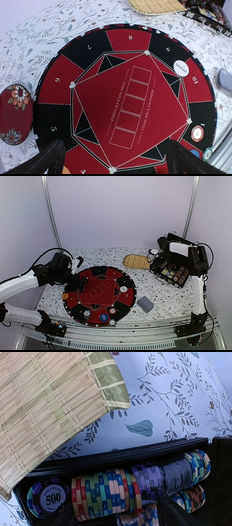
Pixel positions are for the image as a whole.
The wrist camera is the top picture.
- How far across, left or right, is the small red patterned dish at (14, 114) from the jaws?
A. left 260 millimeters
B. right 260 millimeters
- A
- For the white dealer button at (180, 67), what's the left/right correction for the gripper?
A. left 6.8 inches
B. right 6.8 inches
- B
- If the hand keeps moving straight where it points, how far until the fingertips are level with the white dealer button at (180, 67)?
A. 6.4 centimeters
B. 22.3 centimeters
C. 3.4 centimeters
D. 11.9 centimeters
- B
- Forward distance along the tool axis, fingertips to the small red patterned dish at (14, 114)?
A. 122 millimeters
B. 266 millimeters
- A
